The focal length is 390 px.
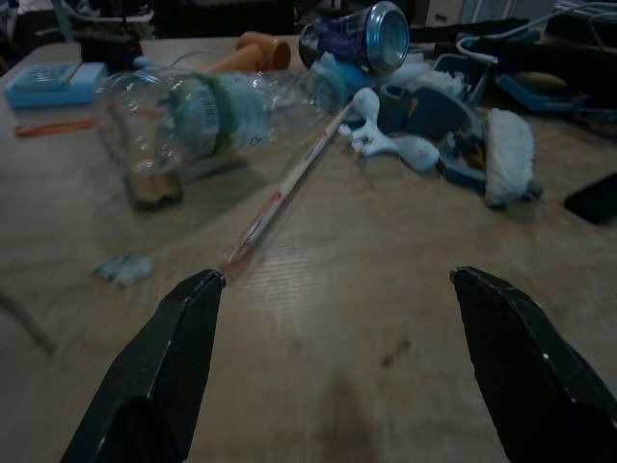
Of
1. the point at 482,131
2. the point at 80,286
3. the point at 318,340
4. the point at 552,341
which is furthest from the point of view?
the point at 482,131

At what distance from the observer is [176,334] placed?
0.251 ft

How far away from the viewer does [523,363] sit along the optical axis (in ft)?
0.249

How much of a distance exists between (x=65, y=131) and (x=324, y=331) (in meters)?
0.300

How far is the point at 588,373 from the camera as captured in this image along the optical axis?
6.8 cm

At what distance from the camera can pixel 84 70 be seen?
39.7 centimetres

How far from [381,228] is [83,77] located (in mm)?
334

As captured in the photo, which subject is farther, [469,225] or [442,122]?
[442,122]

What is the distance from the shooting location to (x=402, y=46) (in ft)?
1.228

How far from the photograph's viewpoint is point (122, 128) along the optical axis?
236 mm

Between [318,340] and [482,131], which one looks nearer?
[318,340]

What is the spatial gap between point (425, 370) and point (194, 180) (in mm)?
196

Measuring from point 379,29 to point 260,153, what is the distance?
0.534ft

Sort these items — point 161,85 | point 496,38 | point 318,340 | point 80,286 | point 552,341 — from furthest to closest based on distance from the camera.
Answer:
point 496,38, point 161,85, point 80,286, point 318,340, point 552,341

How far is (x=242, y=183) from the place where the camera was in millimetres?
276

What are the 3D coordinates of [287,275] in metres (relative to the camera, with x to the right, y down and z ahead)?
(-0.013, 0.023, 0.208)

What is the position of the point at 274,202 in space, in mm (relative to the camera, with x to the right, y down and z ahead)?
(-24, -19, 250)

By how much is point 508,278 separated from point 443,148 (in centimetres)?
12.5

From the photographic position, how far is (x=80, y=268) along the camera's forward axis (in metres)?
0.210

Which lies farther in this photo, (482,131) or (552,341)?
(482,131)

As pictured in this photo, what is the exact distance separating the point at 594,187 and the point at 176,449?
300 mm

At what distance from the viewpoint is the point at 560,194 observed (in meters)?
0.271

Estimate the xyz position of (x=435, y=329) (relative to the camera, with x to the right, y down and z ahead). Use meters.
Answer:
(0.056, 0.044, 0.182)
